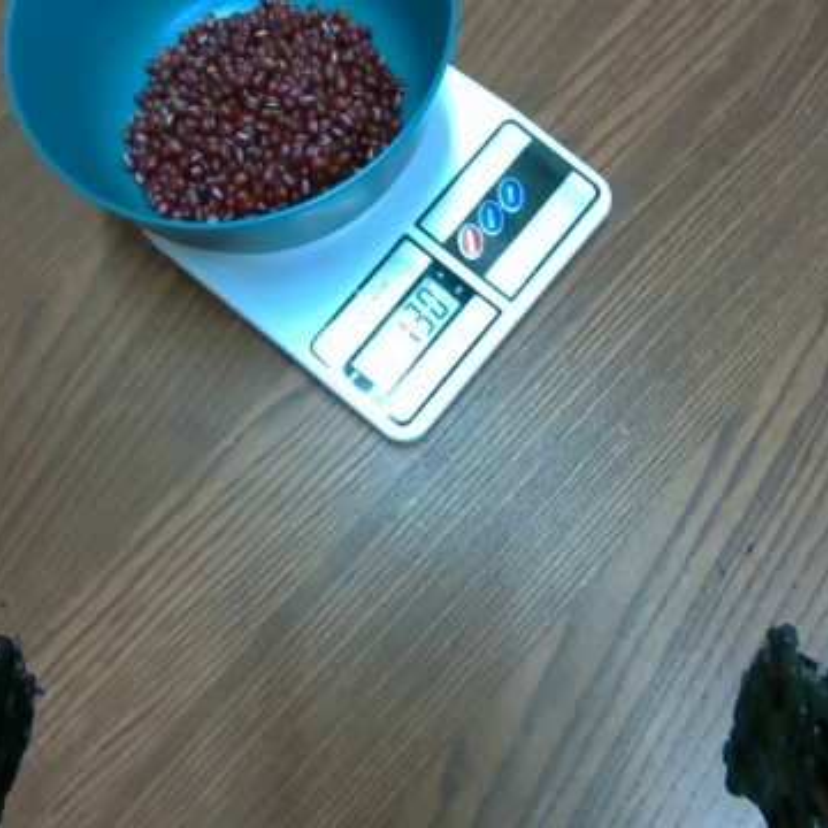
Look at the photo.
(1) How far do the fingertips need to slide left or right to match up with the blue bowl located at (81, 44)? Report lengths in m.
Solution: 0.127 m to the left or so.
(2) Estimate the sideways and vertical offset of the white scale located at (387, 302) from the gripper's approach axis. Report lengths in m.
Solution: Move the gripper 0.003 m to the left and 0.027 m down.
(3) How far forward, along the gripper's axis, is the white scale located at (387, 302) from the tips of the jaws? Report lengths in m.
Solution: Approximately 0.245 m.
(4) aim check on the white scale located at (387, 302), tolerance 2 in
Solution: Yes.
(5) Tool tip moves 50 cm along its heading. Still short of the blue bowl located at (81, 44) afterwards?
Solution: No.
